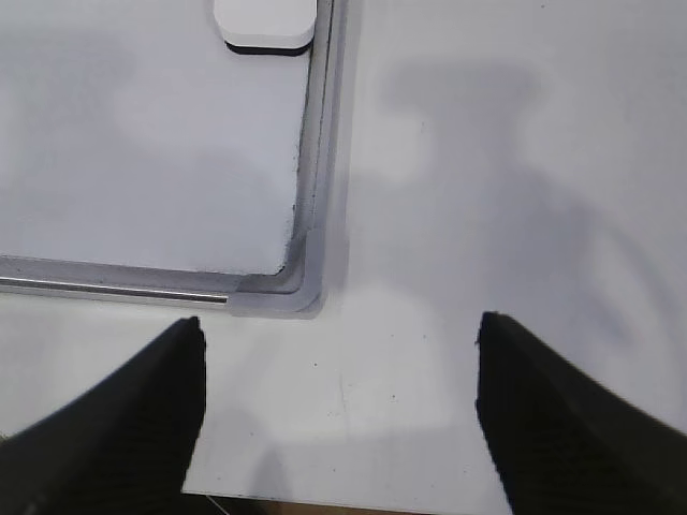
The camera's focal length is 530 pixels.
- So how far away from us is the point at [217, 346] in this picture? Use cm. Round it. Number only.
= 28
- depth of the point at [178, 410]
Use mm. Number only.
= 102
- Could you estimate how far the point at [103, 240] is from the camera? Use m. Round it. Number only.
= 0.29
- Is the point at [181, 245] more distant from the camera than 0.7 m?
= nope
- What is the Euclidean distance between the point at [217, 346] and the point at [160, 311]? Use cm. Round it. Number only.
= 4
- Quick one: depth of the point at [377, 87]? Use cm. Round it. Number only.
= 35
